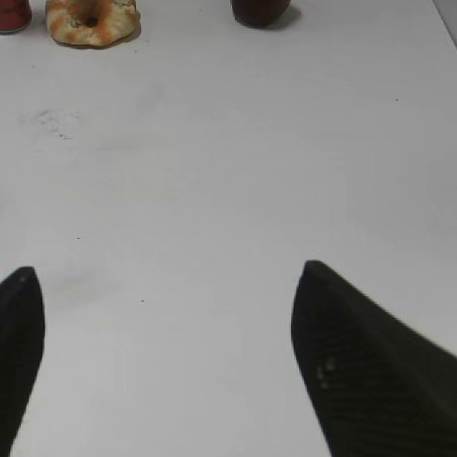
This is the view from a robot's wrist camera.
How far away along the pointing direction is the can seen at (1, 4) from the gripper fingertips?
409 mm
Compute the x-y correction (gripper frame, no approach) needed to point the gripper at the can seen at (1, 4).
left by 155 mm; up by 52 mm
